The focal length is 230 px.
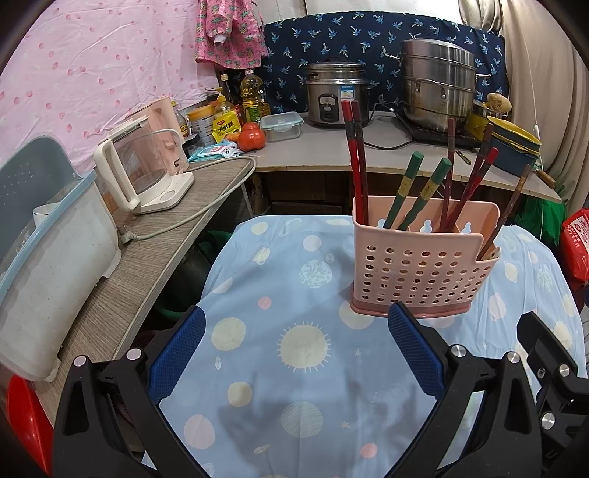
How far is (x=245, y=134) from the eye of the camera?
26.09 inches

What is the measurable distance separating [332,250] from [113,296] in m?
0.385

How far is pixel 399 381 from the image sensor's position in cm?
20.6

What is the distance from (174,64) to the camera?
62.5 centimetres

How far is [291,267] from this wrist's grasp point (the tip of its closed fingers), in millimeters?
229

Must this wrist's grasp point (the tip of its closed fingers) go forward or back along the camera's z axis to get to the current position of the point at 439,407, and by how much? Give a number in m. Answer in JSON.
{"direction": "back", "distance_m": 0.090}

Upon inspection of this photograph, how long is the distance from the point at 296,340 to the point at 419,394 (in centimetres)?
17.3

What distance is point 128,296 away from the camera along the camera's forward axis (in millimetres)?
282

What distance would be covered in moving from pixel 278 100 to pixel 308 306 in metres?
1.092

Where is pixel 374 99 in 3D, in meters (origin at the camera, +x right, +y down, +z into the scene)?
(0.384, -0.671, 0.892)

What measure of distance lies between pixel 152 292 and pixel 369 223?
1.052 feet

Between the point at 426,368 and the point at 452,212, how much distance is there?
0.215 m

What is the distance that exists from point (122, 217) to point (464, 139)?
1.078 metres

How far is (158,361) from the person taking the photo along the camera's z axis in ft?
0.203

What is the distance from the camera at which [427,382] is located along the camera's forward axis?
6.2 centimetres

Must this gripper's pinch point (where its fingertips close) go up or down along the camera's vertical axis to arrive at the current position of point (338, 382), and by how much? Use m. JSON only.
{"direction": "down", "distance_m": 0.134}

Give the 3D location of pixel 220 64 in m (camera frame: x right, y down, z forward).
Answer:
(-0.328, -0.766, 0.741)

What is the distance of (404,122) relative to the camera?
0.692m

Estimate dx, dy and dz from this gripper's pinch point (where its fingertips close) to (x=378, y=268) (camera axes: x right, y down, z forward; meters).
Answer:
(0.089, -0.003, 0.098)

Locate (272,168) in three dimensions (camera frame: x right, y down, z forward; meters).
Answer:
(-0.063, -0.191, 0.599)

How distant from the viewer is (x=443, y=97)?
481 mm

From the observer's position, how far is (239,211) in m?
0.696

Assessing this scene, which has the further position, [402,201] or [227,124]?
[227,124]

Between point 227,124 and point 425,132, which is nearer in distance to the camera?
point 425,132

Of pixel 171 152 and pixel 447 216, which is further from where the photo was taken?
pixel 171 152

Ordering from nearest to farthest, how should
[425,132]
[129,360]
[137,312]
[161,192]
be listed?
[129,360], [137,312], [161,192], [425,132]

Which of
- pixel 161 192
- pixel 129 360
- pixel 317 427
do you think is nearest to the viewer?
pixel 129 360
